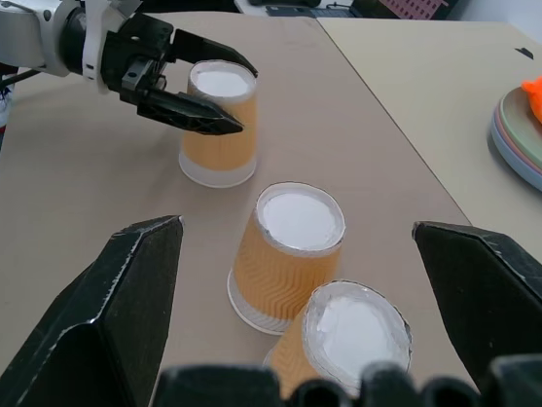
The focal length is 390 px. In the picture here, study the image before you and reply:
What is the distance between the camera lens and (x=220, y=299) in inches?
10.36

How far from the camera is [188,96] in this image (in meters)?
0.282

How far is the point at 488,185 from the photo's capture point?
402 mm

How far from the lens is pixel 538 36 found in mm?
669

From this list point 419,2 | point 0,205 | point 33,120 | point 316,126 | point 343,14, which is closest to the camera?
point 0,205

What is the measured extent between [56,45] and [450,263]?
300mm

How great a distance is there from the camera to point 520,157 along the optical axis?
397 mm

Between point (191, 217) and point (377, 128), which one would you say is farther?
point (377, 128)

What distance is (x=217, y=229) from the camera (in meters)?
0.304

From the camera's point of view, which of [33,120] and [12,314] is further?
[33,120]

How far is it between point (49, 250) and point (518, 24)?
0.835m

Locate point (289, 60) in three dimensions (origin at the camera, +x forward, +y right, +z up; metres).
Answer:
(0.527, 0.025, 0.195)

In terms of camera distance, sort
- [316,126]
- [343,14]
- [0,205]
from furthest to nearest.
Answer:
[343,14]
[316,126]
[0,205]

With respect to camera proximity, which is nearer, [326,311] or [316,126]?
[326,311]

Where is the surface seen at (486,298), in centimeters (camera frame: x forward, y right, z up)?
(7.1, 4.1, -1.8)

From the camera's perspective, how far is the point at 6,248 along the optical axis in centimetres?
26.5

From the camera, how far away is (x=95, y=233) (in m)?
0.284

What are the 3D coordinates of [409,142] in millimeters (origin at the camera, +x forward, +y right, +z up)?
(435, 157, 69)

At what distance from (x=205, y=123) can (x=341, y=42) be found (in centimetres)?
39.3

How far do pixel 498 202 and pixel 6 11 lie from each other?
447 mm

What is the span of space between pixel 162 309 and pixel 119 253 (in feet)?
0.060

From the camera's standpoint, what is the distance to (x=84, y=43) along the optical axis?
272 mm

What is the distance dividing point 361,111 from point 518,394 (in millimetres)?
449
